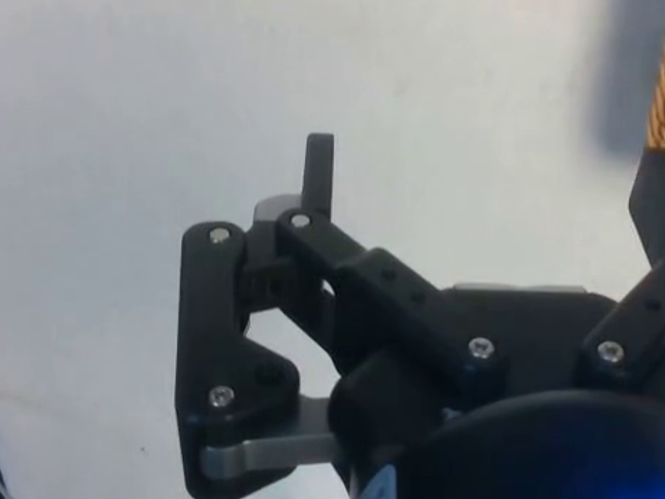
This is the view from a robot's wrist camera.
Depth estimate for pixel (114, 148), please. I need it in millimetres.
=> approximately 550 millimetres
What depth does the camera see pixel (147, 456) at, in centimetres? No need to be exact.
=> approximately 74 centimetres
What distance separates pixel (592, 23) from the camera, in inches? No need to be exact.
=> approximately 19 inches
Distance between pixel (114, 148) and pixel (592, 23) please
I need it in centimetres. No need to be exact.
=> approximately 29 centimetres
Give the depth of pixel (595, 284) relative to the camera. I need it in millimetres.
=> approximately 606 millimetres
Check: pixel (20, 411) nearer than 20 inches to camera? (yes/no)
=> no
